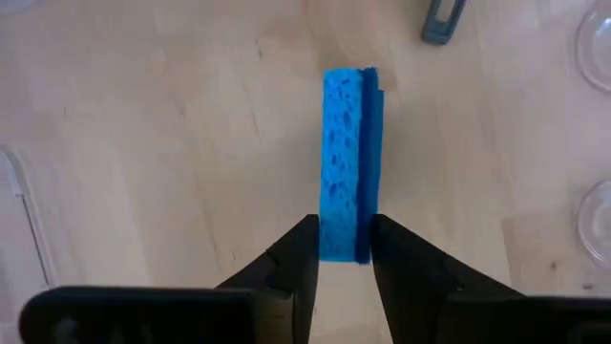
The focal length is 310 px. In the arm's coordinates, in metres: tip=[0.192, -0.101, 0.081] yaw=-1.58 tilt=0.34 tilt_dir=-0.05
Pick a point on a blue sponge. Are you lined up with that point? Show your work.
Blue sponge: pixel (348, 157)
Where the gripper would land: (336, 229)
Offset right in the picture ≈ 0.003 m
Offset up in the picture ≈ 0.024 m
Picture right, in the arm's axes = (cos(yaw), sin(yaw)) = (cos(-1.58), sin(-1.58)) = (-0.009, -1.000)
Picture up, in the arm's axes = (-sin(yaw), cos(yaw)) = (1.000, -0.009)
Move = offset right × picture right + offset up × picture up = 0.003 × (-0.009, -1.000) + 0.024 × (1.000, -0.009) = (0.024, -0.003) m
Goal = tip + move = (0.192, -0.101) + (0.024, -0.003) = (0.216, -0.104) m
Distance to move = √(0.024² + (-0.003)²) = 0.024 m
Lined up (within 0.02 m)? 0.024 ≥ 0.02, so no
